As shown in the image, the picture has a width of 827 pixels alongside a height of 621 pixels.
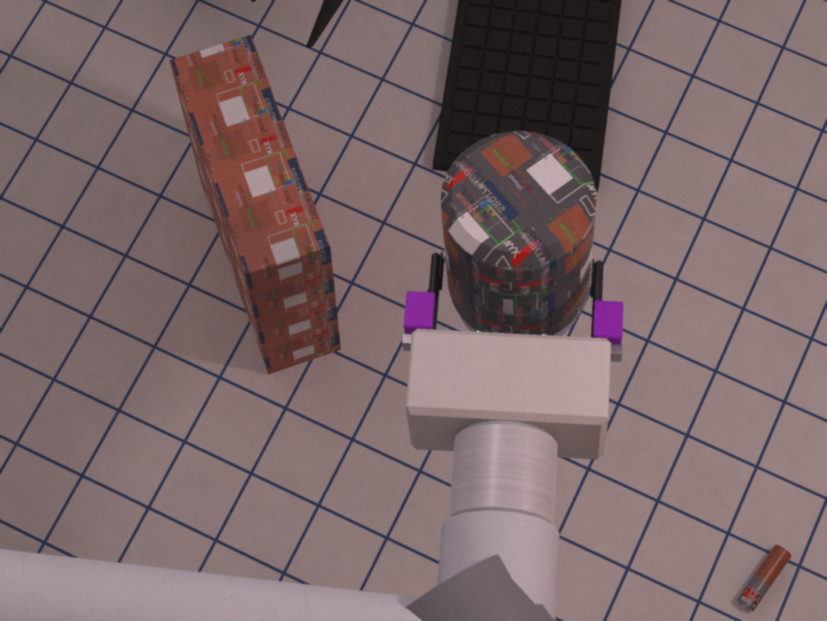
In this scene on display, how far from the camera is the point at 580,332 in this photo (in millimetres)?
1351

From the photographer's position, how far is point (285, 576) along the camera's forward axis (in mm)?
1285

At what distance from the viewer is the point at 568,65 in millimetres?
1410

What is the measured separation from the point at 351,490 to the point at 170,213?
0.862ft

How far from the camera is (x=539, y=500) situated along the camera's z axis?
88.8 cm

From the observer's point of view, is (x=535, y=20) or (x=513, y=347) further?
(x=535, y=20)

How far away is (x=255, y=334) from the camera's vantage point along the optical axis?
1317 millimetres

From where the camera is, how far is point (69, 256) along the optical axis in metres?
1.37

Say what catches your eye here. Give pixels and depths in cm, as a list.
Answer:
- box (259, 203): 116.4 cm
- jar (518, 234): 90.4 cm

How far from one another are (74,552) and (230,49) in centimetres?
38.1

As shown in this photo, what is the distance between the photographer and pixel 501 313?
0.95 metres

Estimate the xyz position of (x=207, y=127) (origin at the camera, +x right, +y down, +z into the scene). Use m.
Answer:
(-0.137, -0.121, 1.183)

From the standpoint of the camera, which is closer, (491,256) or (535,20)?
(491,256)

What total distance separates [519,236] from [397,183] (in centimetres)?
49.7

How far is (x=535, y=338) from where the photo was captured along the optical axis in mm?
914

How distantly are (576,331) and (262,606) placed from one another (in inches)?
22.14

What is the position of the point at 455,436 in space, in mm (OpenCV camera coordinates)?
(22, 65, 918)

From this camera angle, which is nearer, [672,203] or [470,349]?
[470,349]
